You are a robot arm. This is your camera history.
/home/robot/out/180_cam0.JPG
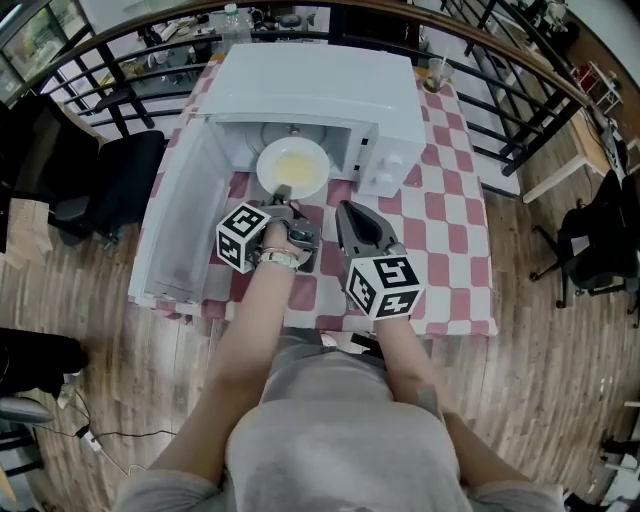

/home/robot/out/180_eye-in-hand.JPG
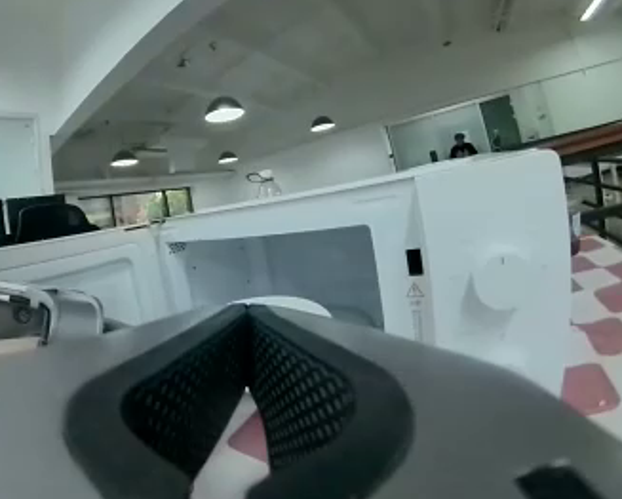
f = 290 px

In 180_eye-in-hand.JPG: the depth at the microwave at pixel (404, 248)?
24.1 centimetres

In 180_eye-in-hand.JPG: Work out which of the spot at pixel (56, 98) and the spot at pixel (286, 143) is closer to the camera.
the spot at pixel (56, 98)

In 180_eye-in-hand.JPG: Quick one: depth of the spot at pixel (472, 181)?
17.9 centimetres

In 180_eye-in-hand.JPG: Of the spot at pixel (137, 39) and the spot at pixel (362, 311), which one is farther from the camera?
the spot at pixel (137, 39)

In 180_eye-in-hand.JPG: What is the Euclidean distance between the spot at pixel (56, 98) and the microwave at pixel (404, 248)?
380.0 centimetres

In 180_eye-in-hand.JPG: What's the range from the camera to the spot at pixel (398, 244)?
24.2 centimetres

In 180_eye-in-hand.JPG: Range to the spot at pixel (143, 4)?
119.1 centimetres

